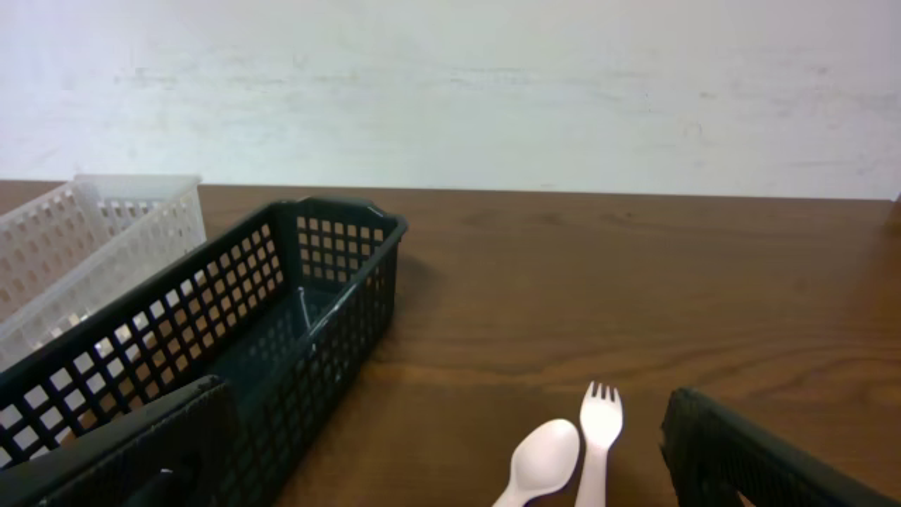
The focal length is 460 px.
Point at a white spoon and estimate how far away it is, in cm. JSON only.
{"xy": [545, 455], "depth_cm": 26.7}
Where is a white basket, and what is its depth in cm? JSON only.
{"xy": [73, 241], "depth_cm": 38.7}
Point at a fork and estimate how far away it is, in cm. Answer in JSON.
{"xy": [601, 403], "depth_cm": 29.9}
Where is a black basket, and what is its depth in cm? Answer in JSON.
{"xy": [263, 311], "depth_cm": 38.4}
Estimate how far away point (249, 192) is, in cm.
61.1
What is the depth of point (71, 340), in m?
0.245
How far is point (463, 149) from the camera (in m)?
0.591
